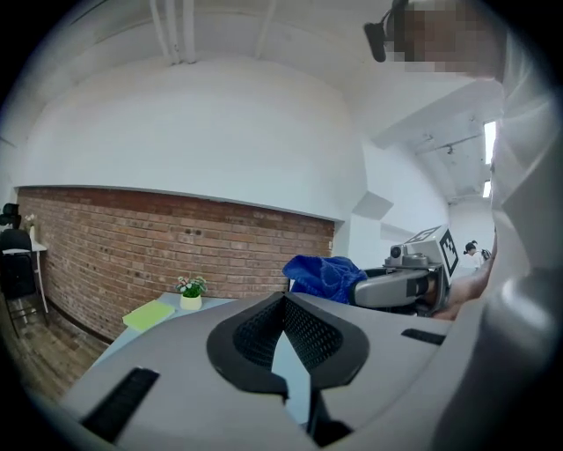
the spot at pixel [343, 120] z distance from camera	109 centimetres.
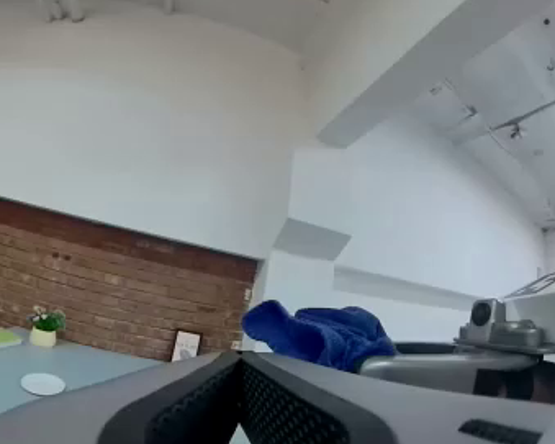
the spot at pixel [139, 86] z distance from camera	125 centimetres.
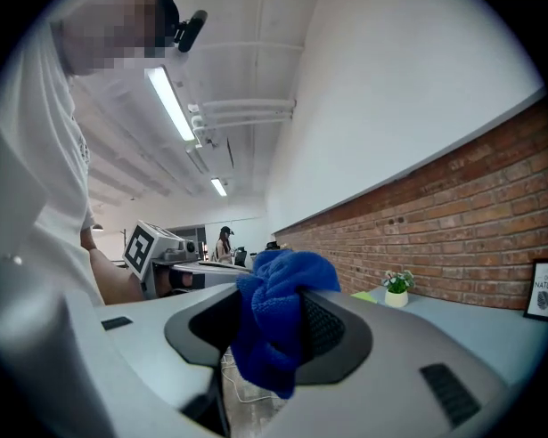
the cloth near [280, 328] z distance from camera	8 centimetres.
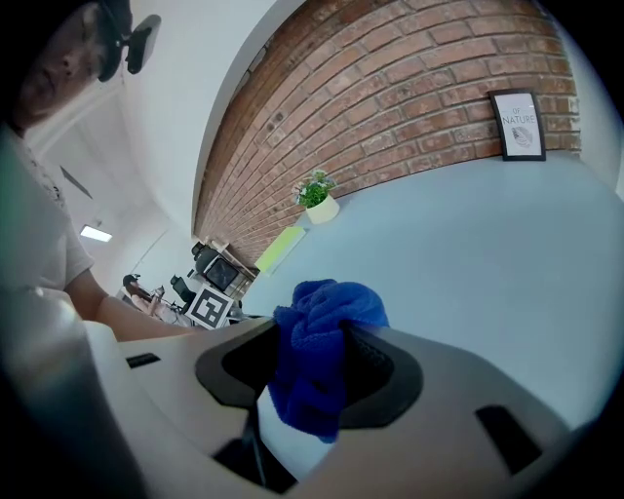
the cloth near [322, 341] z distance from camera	7 centimetres.
